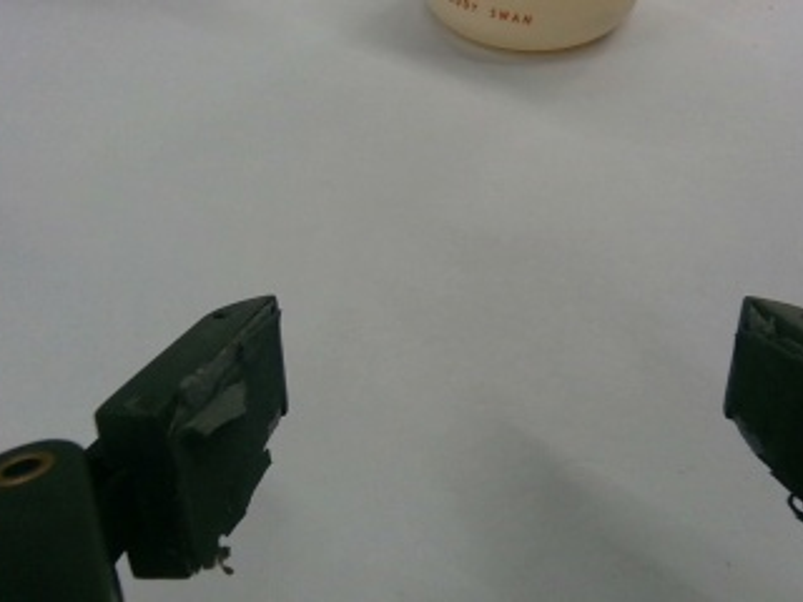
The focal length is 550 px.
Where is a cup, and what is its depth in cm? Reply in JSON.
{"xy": [525, 31], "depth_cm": 22.5}
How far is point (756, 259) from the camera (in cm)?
17.7
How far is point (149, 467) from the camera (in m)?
0.064
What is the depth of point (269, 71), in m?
0.238
